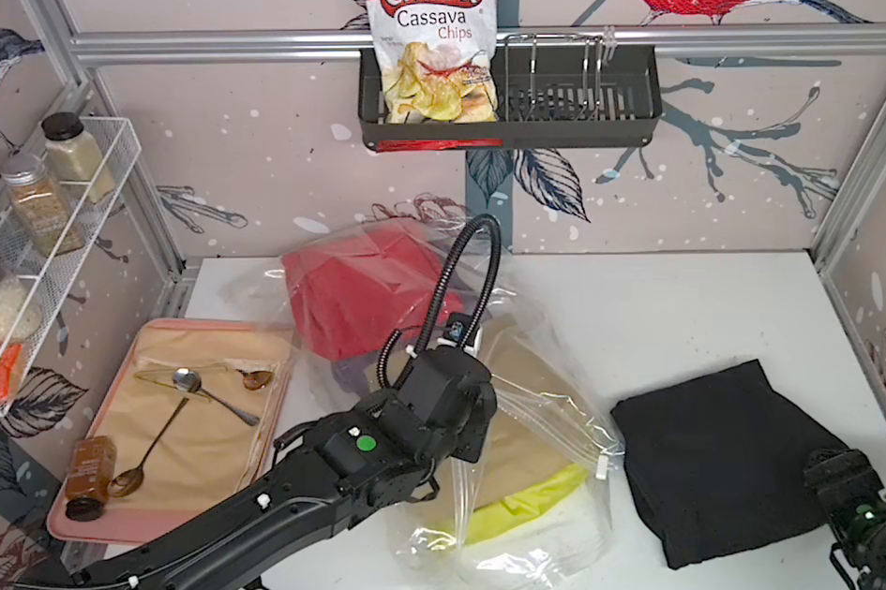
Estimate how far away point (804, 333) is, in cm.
114.6
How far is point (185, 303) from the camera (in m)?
1.19
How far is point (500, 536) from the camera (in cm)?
89.5
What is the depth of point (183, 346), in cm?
110.4
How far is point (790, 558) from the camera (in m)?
0.87
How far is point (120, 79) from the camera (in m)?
1.01
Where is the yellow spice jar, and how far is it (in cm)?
(73, 155), 81.8 cm
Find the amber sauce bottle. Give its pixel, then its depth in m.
(93, 461), 0.932 m
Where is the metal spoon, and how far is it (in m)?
(127, 480), 0.939 m
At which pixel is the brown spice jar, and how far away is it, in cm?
(50, 221), 77.0 cm
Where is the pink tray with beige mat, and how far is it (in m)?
(192, 410), 1.027 m
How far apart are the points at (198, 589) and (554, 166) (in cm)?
89.7
